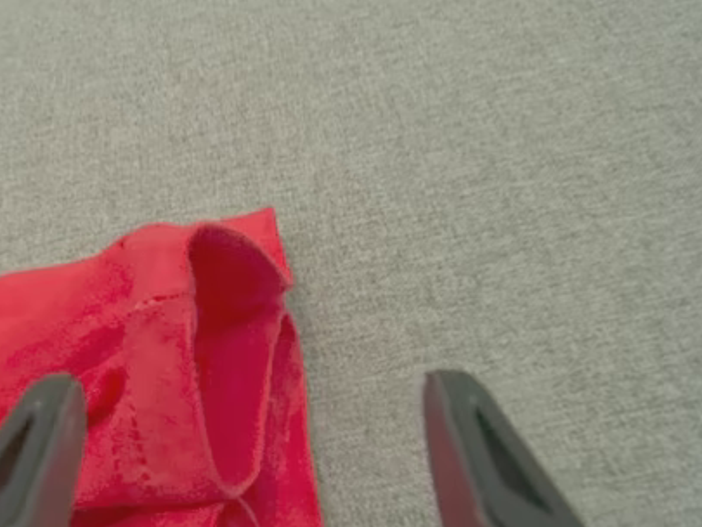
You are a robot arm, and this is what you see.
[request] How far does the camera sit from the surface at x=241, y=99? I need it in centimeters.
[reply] 25.5 cm
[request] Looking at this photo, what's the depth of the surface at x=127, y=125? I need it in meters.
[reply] 0.253 m
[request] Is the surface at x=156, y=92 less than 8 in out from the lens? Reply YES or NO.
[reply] NO
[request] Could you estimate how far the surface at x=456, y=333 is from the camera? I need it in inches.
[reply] 7.3 in
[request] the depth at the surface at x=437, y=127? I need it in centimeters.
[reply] 23.4 cm
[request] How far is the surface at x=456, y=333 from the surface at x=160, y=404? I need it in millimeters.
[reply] 72 mm
